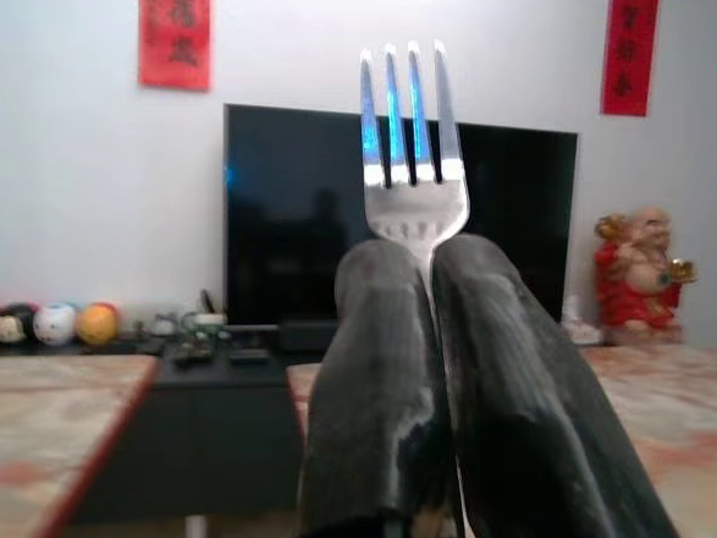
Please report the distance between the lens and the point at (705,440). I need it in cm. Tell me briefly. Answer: Depth: 54.9 cm.
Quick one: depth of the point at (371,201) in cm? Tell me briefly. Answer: Around 11.3 cm.
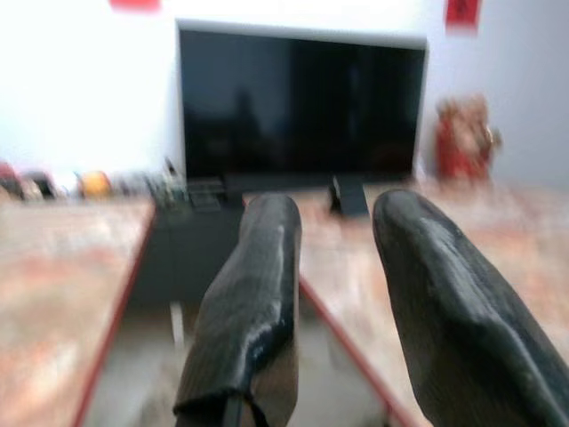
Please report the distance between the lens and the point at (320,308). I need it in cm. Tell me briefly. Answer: Depth: 45.5 cm.
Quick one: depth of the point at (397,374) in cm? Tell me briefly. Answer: Around 33.7 cm.
